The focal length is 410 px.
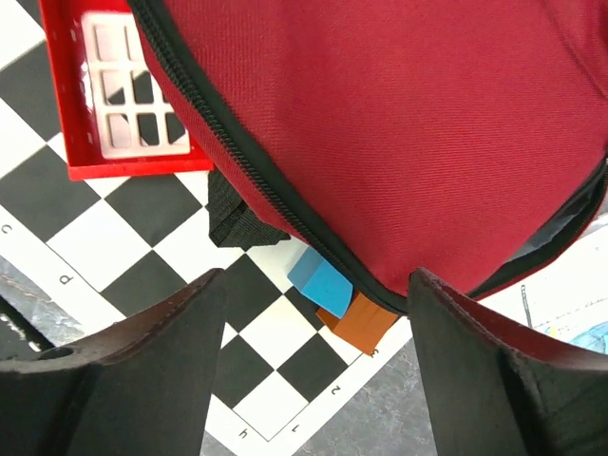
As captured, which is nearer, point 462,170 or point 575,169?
point 462,170

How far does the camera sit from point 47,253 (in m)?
0.221

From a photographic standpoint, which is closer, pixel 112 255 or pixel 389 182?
pixel 389 182

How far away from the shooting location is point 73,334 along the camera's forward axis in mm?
232

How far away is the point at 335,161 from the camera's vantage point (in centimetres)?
15.7

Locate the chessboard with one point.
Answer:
(111,242)

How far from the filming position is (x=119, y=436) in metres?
0.071

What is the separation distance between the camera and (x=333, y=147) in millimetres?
155

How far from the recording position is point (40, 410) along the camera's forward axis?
53 millimetres

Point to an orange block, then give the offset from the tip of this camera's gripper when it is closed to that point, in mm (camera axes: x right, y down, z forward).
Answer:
[366,322], offset (33, 40, 99)

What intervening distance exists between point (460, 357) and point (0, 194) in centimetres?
22.6

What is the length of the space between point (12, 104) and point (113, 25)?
63 millimetres

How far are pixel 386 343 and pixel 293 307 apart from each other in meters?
0.077

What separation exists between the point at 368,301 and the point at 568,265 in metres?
0.196

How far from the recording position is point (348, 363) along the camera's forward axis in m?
0.286

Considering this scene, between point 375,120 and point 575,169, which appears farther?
point 575,169

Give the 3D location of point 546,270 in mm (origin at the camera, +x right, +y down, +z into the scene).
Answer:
(195, 34, 320)

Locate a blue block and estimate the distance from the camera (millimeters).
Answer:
[320,281], 239 millimeters

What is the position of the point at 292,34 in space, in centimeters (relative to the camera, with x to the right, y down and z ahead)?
(-0.4, -6.6, 14.0)

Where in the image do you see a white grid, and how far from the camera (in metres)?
[125, 95], 0.217 metres

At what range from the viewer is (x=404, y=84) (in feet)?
0.560
